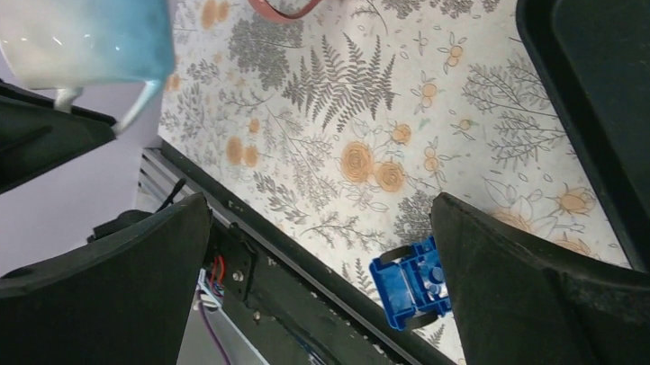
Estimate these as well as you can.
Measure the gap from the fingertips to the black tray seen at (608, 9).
Around 22.2 centimeters

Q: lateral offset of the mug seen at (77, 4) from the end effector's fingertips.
13.6 centimeters to the left

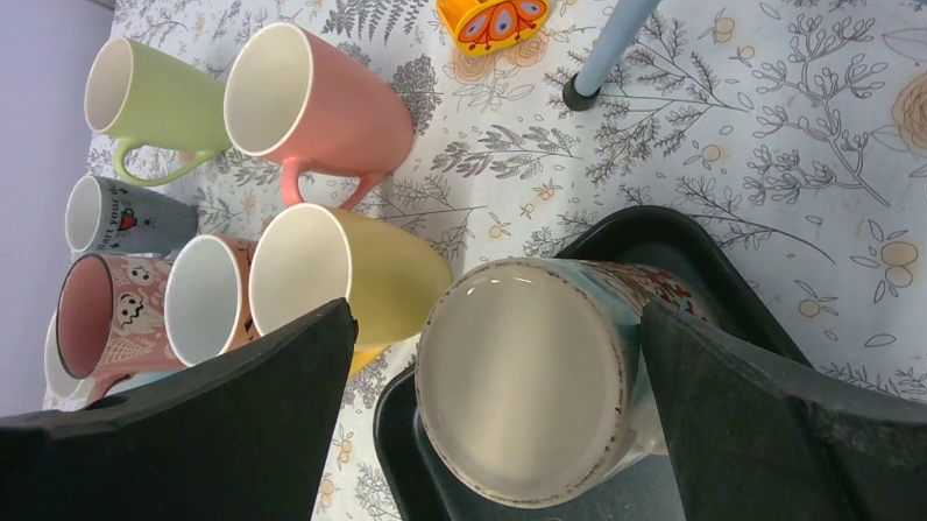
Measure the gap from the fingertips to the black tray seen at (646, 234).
Around 14.4 centimeters

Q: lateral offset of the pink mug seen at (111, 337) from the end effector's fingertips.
25.3 centimeters to the left

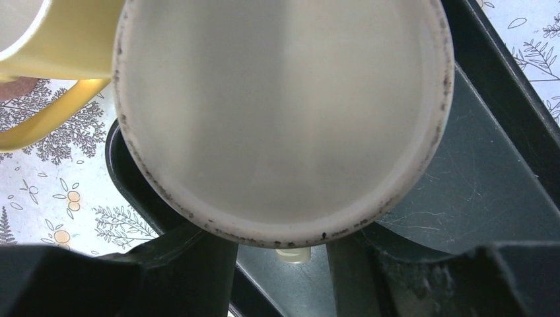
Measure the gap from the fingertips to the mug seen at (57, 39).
Around 11.5 centimeters

